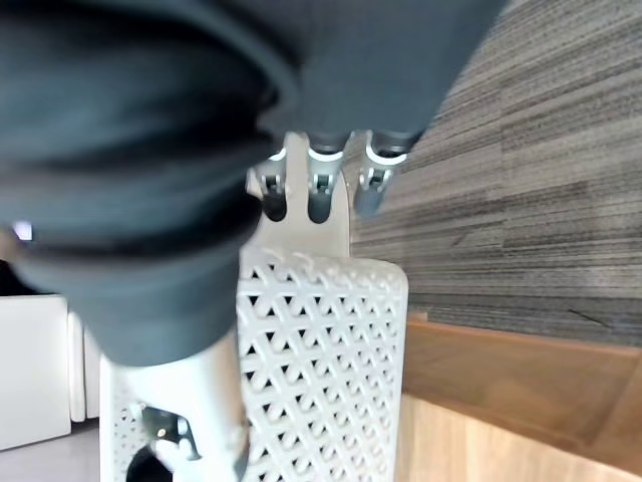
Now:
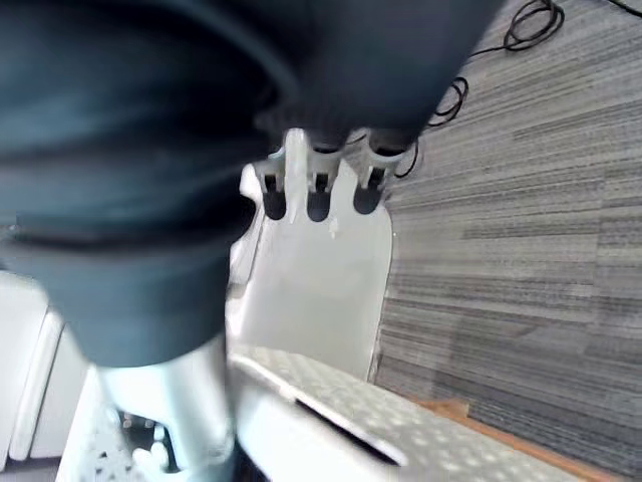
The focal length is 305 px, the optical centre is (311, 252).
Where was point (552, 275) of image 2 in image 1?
[471, 187]
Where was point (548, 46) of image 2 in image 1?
out of view
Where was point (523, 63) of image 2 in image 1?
out of view
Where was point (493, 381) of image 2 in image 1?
[441, 288]
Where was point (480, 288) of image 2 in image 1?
[422, 214]
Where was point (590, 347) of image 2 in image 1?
[507, 240]
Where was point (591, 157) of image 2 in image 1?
[487, 72]
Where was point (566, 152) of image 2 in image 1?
[467, 72]
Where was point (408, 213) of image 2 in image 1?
[355, 161]
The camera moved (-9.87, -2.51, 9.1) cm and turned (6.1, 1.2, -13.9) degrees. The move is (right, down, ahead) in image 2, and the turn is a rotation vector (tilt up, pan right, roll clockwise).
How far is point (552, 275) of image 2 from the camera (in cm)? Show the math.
In image 1: (471, 187)
Lens distortion: small
Corrected for the turn = (471, 187) rotated by (-6.1, -1.2, 13.9) degrees = (468, 259)
Parallax in x = 468 − 552 = -84 px
Pixels from centre = 468 − 311 = 157 px
Depth = (focal length × move right − pixels from centre × move ahead) ÷ parallax = (305 × (-9.87) − 157 × 9.1) ÷ (-84) = (-3010.35 − 1428.7) ÷ (-84) = -4439.05 ÷ (-84) = 52.8 cm
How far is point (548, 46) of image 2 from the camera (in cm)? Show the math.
In image 1: out of view, so can't triangulate
Depth ≈ 62.3 cm
